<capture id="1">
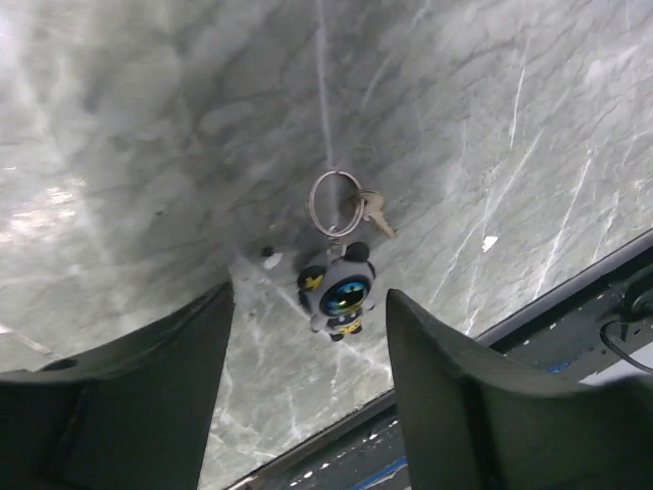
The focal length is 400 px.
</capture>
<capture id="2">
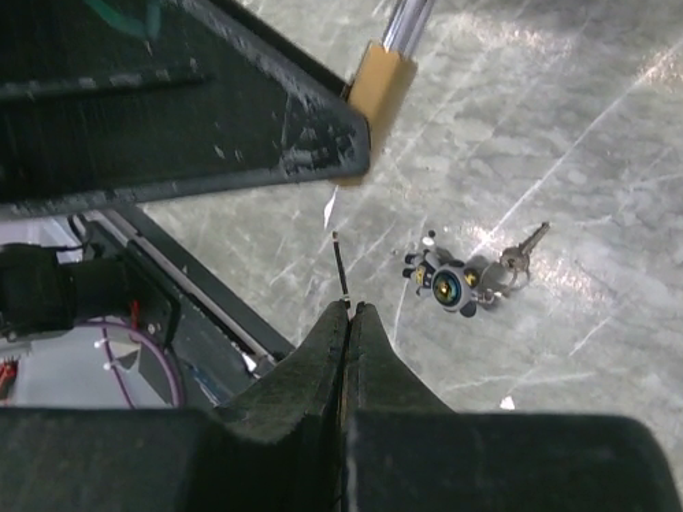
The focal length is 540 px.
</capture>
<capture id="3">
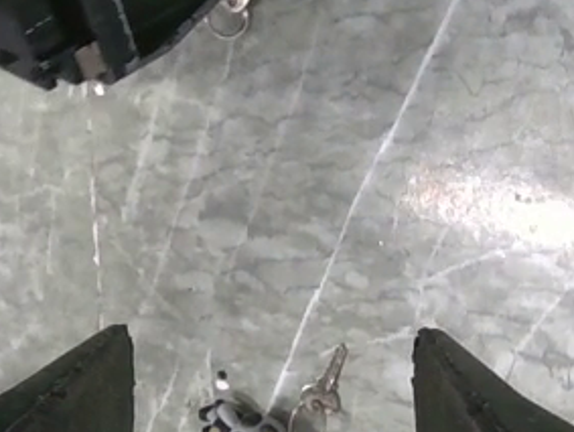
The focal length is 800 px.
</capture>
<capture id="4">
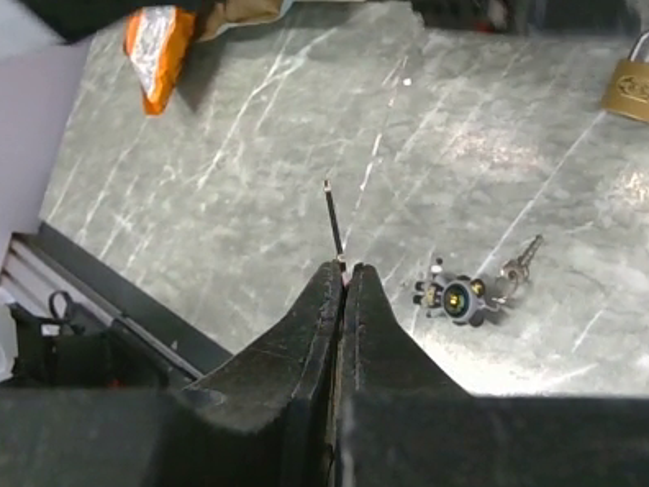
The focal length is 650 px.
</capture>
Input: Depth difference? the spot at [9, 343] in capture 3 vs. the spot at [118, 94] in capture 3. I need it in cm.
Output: 12.0
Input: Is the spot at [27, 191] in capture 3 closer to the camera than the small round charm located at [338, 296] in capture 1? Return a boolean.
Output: false
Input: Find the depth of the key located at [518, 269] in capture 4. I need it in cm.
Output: 39.4
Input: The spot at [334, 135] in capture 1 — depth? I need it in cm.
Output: 13.1
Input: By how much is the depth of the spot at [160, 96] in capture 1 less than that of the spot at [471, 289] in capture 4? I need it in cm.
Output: 28.6
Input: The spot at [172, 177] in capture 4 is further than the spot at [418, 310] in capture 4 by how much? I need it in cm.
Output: 21.7
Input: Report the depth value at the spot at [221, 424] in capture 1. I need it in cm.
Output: 20.4
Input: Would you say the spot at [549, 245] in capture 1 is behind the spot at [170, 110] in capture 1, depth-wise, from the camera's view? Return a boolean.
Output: true
